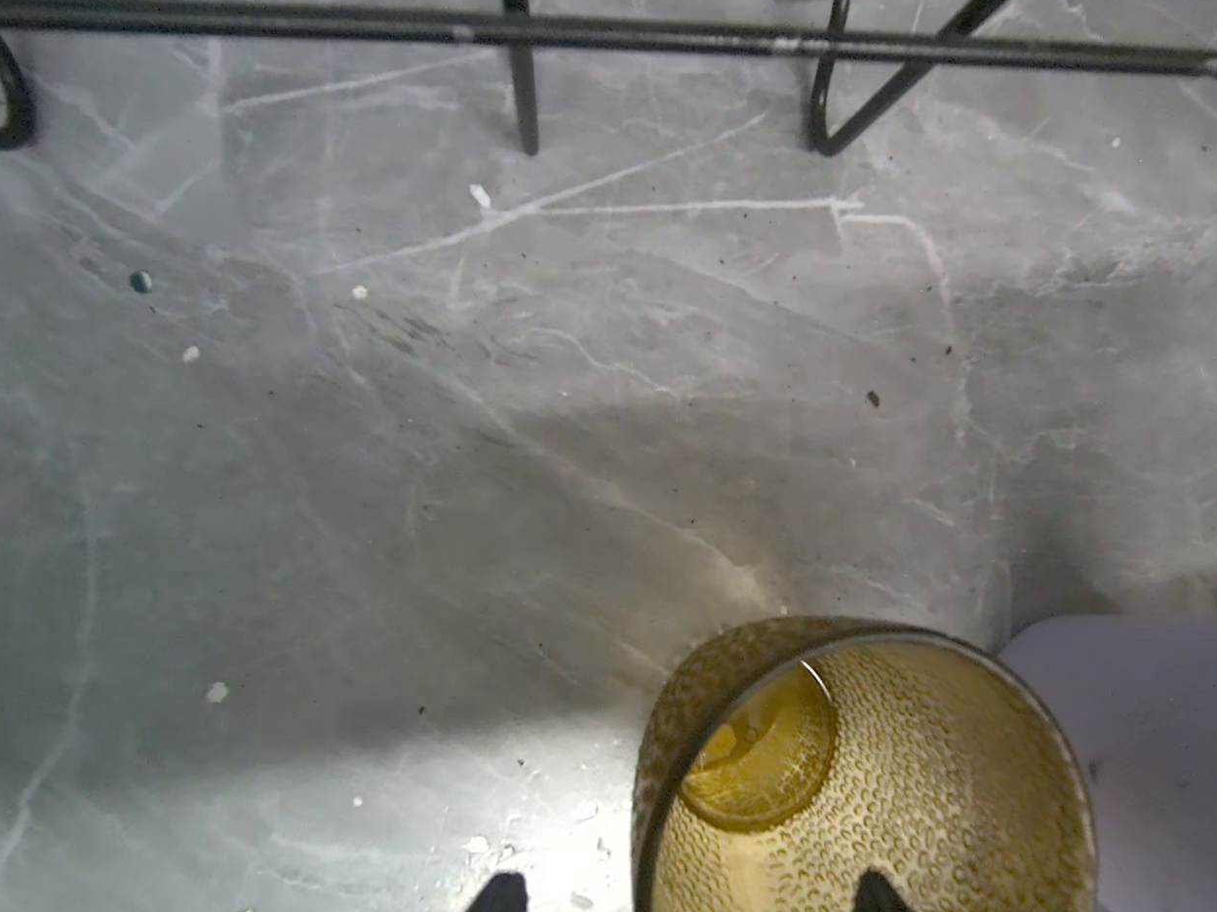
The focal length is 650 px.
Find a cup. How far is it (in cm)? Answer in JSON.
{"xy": [843, 748], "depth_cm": 17.1}
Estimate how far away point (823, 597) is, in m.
0.177
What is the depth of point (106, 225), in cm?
14.7
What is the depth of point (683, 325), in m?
0.169
